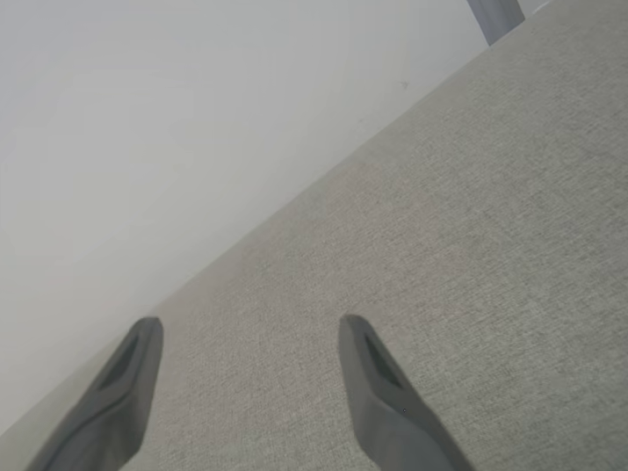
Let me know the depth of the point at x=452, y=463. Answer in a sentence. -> In this image, the depth of the point at x=452, y=463 is roughly 7.0 cm.
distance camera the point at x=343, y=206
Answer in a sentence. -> From the viewpoint of this photo, the point at x=343, y=206 is 35.7 cm away.
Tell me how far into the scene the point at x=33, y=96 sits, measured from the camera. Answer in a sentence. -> The camera sees the point at x=33, y=96 at a depth of 49.7 cm.
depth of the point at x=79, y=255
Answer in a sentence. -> The distance between the lens and the point at x=79, y=255 is 61.9 cm.
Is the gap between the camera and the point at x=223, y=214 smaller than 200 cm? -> yes
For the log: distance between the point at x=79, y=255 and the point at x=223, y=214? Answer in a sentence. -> distance from the point at x=79, y=255 to the point at x=223, y=214 is roughly 23.3 cm
